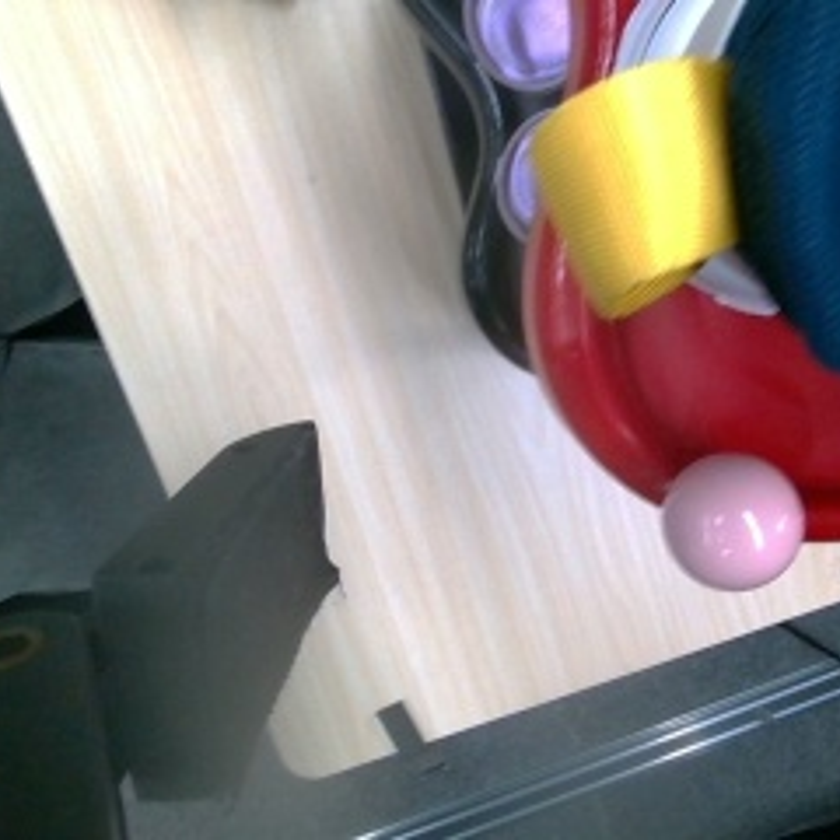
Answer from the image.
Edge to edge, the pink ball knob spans 3.0 cm.
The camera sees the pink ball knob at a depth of 16.4 cm.
